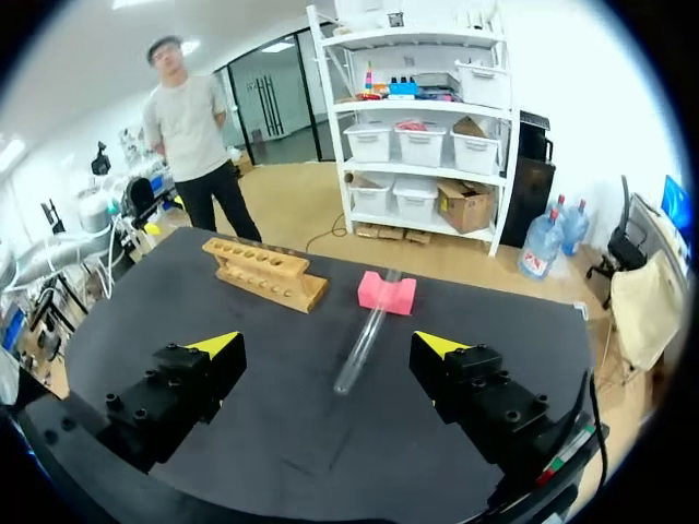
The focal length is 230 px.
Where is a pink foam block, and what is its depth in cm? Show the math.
Position in the image: (399, 299)
Edges: (358, 288), (413, 298)
Size in pixels = sqrt((413 - 358)^2 + (298 - 288)^2) = 56 px
Physical size: about 8.1 cm
Distance = focal length * physical size / size in pixels = 230 * 8.1 / 56 = 33.3 cm
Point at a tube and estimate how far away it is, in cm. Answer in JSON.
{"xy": [351, 371], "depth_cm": 27.1}
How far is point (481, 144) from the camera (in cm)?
97.8
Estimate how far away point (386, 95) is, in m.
1.277
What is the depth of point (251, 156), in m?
4.067
